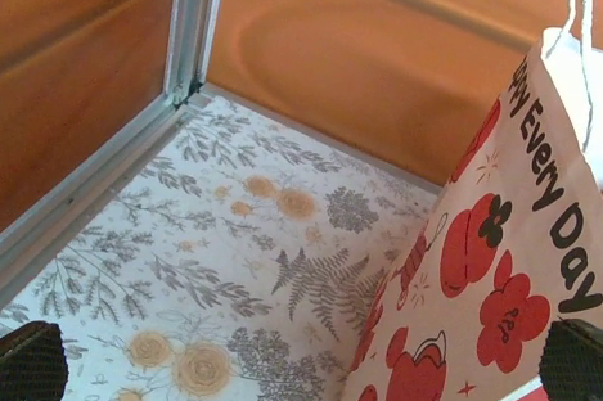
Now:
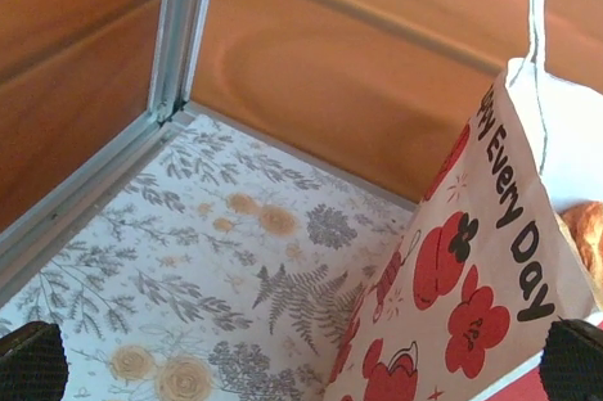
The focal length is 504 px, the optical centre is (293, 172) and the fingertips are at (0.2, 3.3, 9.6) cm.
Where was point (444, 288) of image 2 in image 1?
[474, 275]
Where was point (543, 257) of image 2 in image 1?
[588, 243]
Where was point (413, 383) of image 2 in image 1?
[441, 375]
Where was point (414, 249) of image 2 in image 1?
[441, 234]
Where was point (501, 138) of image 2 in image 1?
[537, 114]
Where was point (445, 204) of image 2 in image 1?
[474, 186]
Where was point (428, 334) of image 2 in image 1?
[458, 324]
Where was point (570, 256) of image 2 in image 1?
out of view
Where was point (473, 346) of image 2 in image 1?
[508, 338]
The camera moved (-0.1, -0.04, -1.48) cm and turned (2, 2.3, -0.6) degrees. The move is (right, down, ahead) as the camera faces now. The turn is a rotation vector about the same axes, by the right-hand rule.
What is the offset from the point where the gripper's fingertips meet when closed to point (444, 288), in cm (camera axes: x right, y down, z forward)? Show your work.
Match in image 1: (474, 275)
Lens distortion: small
Corrected for the turn = (474, 275) rotated by (-2, -2.3, 0.6) degrees = (452, 294)
Parallax in x = 452 - 444 = 8 px, too small to triangulate
Depth by eye ≈ 24.8 cm
Right of the camera = (x - centre x) × depth / focal length = (444 - 293) × 24.8 / 504 = 7.4 cm
Down from the camera = (y - centre y) × depth / focal length = (288 - 172) × 24.8 / 504 = 5.7 cm
From the fingertips = (right, down, depth) - fingertips = (7.4, 5.7, 24.8) - (0.2, 3.3, 9.6) = (7.2, 2.4, 15.2) cm
Between the fingers? no
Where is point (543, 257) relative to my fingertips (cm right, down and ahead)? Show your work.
Match in image 1: (588, 243)
Lens distortion: small, but there's too little parallax to triangulate reliably
Depth by eye ≈ 18.3 cm
Right of the camera = (x - centre x) × depth / focal length = (543 - 293) × 18.3 / 504 = 9.1 cm
Down from the camera = (y - centre y) × depth / focal length = (257 - 172) × 18.3 / 504 = 3.1 cm
From the fingertips = (right, down, depth) - fingertips = (9.1, 3.1, 18.3) - (0.2, 3.3, 9.6) = (8.9, -0.2, 8.7) cm
Between the fingers? no
